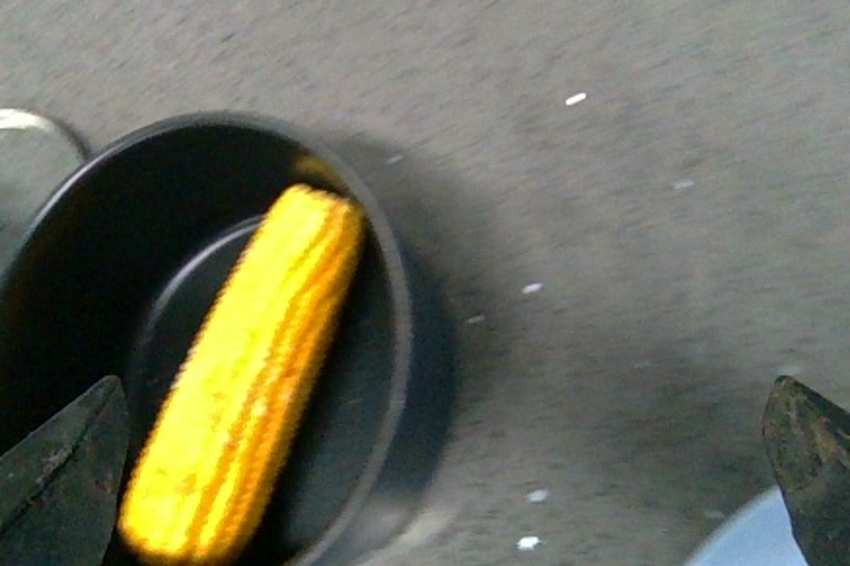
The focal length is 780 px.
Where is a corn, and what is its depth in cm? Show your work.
Position in the image: (222, 436)
Endpoints: (187, 357), (304, 405)
Size in the image = sqrt((304 - 187)^2 + (405 - 357)^2) = 126 px
Physical size: about 4.9 cm
Depth = focal length * physical size / size in the image = 780 * 4.9 / 126 = 30.3 cm
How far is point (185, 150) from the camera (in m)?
0.311
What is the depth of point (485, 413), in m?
0.301
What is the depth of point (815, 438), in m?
0.090
